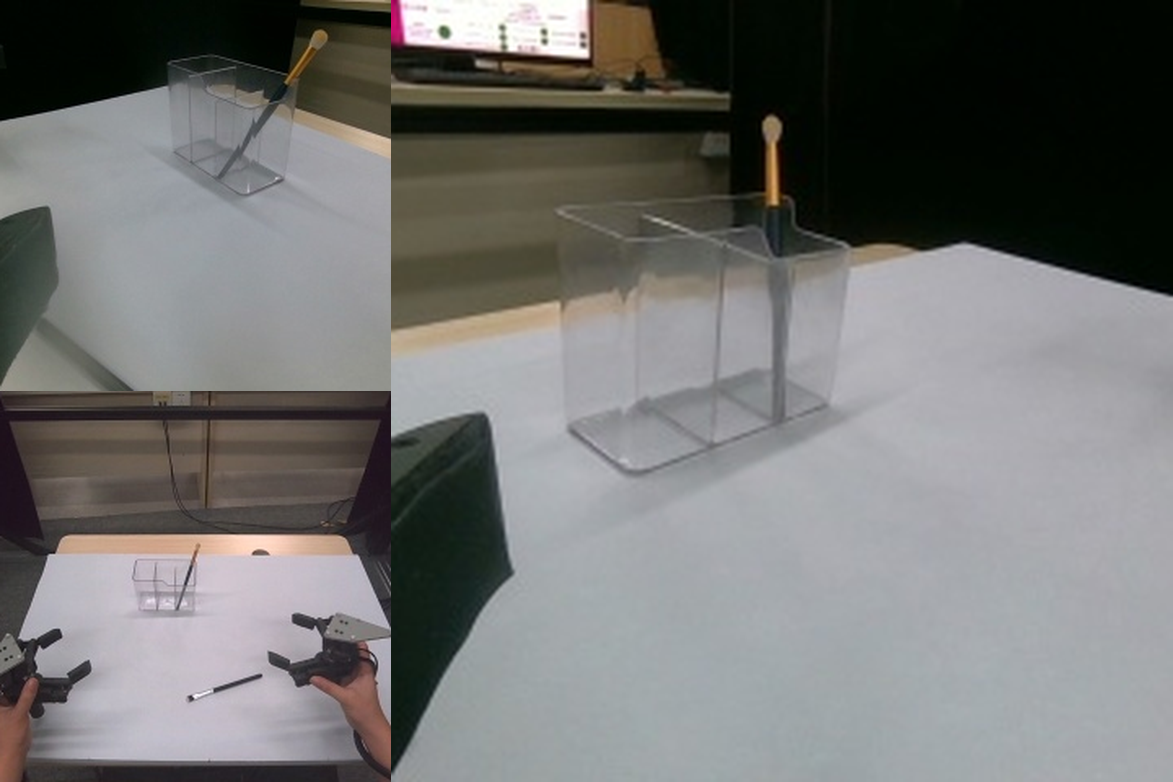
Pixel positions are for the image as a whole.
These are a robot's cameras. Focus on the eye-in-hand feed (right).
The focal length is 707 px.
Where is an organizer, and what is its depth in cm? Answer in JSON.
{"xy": [705, 327], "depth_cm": 28.9}
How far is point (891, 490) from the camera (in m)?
0.305
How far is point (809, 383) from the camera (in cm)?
35.4
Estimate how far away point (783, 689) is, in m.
0.201
